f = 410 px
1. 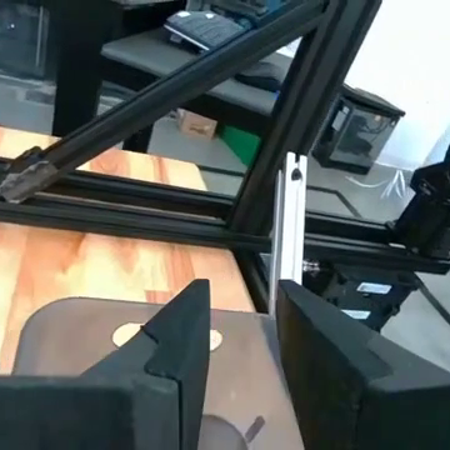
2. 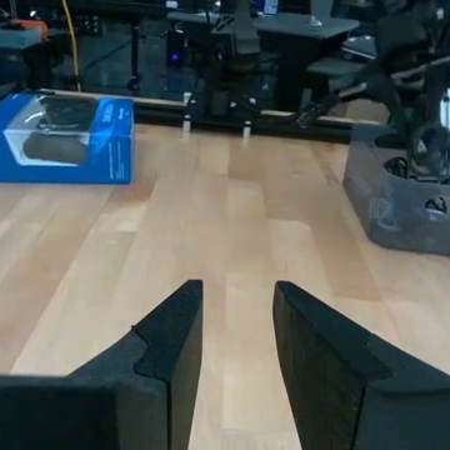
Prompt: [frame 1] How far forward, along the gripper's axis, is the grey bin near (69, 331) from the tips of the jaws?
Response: 4.8 cm

